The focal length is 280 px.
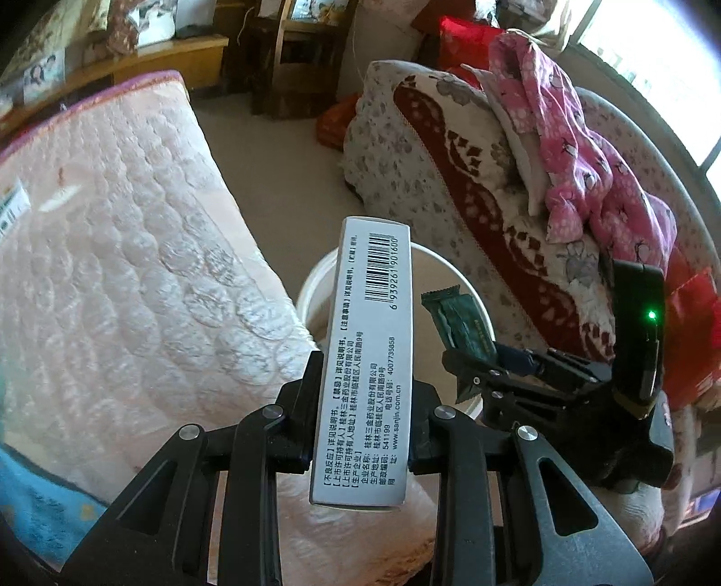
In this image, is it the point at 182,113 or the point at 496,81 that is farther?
the point at 496,81

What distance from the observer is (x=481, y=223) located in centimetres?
51.9

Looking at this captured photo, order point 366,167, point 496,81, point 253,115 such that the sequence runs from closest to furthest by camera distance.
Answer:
point 496,81, point 366,167, point 253,115

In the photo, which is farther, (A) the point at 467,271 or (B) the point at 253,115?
(B) the point at 253,115

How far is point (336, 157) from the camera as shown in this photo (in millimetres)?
1054

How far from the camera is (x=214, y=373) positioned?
15.1 centimetres

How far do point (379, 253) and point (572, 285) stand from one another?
0.54 m

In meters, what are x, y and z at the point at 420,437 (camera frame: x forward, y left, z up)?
(0.072, -0.018, -0.041)

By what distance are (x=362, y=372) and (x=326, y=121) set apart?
1222mm

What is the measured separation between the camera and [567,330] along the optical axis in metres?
0.43

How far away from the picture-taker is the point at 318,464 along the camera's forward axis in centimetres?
6.5

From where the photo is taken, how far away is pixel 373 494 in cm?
6.2

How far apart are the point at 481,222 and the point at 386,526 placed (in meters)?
0.54

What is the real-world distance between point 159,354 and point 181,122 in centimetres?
31.8

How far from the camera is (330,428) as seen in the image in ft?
0.23

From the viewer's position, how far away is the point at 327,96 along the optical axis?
44.01 inches

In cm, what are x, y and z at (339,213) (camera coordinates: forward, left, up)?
(89.5, 5.9, 26.9)
